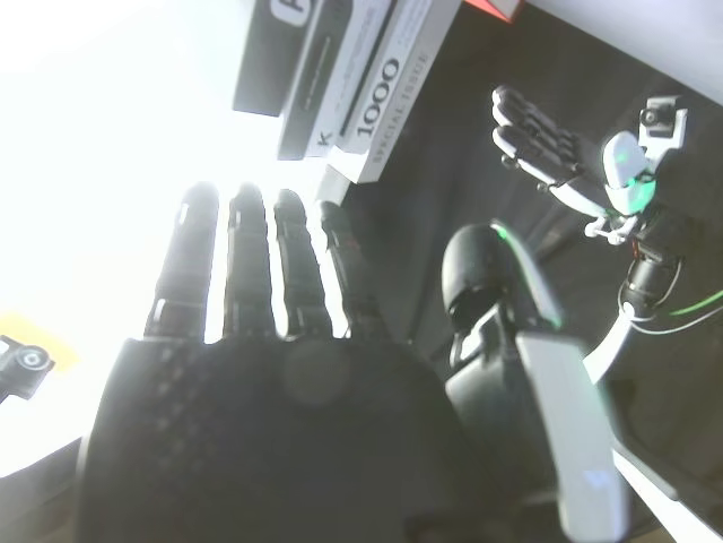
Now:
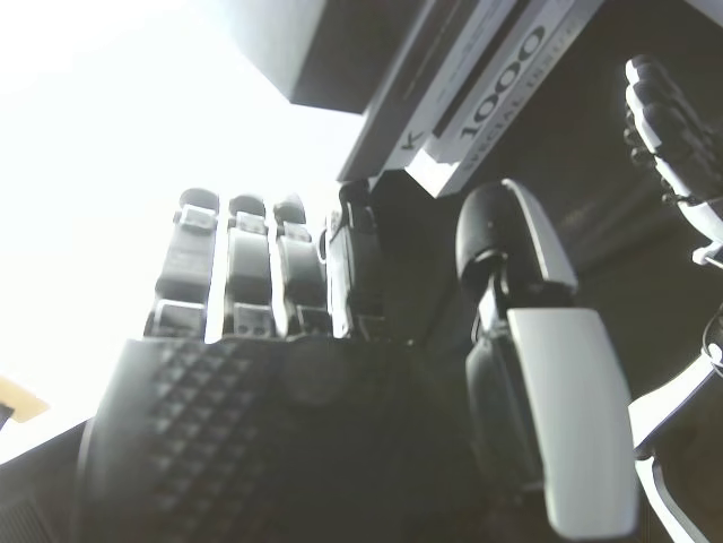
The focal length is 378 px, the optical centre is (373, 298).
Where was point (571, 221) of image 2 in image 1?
[516, 221]
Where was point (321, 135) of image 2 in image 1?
[259, 135]
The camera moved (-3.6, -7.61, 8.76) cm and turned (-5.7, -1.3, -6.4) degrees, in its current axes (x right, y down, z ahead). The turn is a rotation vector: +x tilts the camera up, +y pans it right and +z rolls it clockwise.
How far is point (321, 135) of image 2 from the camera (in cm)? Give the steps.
Match in image 1: (259, 135)
Lens distortion: small
Corrected for the turn = (259, 135) rotated by (5.7, 1.3, 6.4) degrees = (284, 77)
Disparity in y = 77 - 135 = -58 px
Pixels from centre = 77 - 298 = -221 px
Depth = (focal length · move down - pixels from centre · move ahead) / disparity = (378 · (-7.61) - (-221) · 8.76) / (-58) = (-2876.58 - (-1935.96)) / (-58) = -940.62 / (-58) = 16.2 cm
